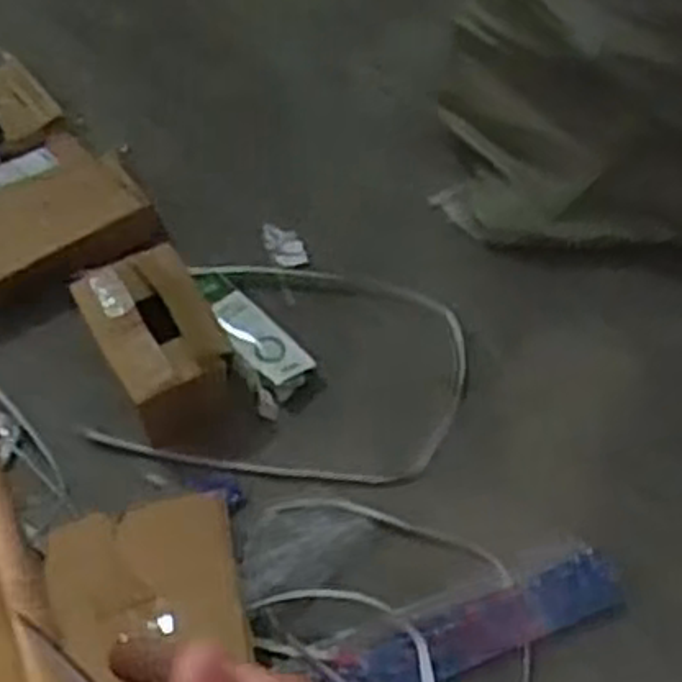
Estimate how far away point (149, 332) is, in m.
0.913
